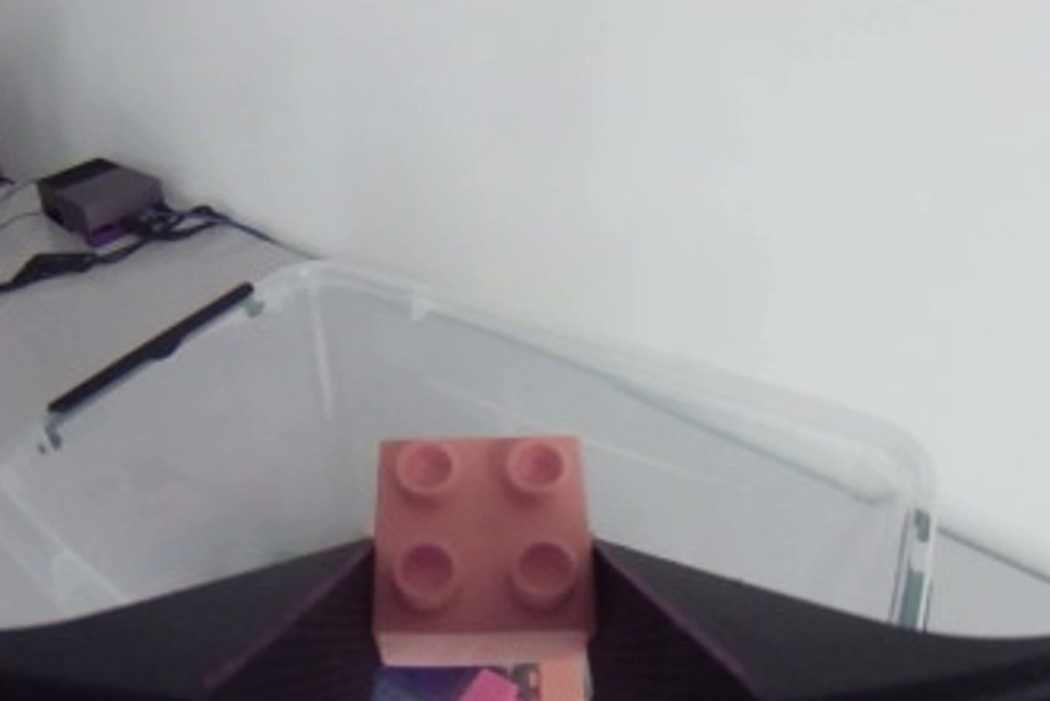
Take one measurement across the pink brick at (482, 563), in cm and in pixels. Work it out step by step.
Real size ≈ 3.5 cm
Endpoints: (478, 438), (486, 663)
Size in the image = sqrt((486 - 478)^2 + (663 - 438)^2) = 225 px
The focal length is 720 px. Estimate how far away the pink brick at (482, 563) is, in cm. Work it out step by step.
Depth = focal length * real size / size in the image = 720 * 3.5 / 225 = 11.2 cm
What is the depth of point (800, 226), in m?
0.409
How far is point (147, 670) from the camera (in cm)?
5.1
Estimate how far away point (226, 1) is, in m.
0.675
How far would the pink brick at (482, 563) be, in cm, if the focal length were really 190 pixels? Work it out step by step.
Depth = focal length * real size / size in the image = 190 * 3.5 / 225 = 3.0 cm
